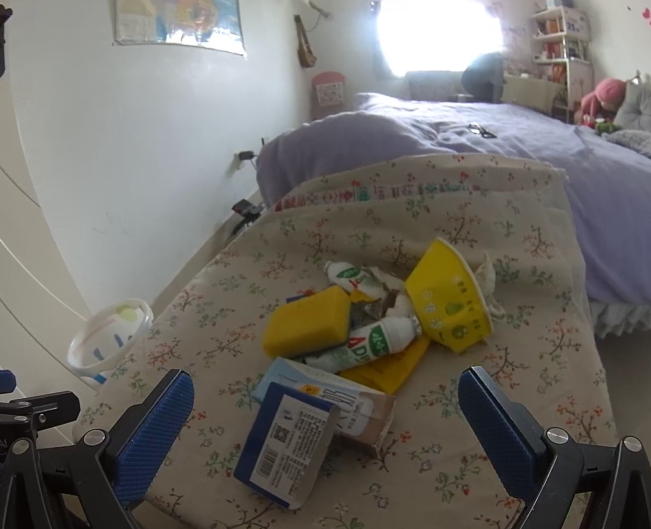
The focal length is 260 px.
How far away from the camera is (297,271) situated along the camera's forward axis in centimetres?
47.9

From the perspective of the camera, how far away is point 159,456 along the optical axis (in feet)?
0.198

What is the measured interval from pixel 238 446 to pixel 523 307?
1.326ft

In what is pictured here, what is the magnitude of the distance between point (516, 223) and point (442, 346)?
21.4 centimetres

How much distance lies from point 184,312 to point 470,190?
0.482 metres

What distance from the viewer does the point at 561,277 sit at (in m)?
0.278

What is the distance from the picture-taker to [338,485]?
0.598 feet

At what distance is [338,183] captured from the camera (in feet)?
1.414

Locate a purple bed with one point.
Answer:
[563, 147]

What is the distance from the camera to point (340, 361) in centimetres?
26.2

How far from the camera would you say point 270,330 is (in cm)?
29.3

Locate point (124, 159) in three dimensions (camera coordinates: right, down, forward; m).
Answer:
(-0.631, -0.339, 0.659)

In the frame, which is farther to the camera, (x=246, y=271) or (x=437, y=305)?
(x=246, y=271)

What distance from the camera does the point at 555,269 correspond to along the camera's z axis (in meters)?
0.285

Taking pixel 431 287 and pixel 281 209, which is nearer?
pixel 431 287

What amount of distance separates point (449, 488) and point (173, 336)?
1.311 ft

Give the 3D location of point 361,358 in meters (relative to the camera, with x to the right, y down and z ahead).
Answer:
(0.036, 0.094, 0.264)
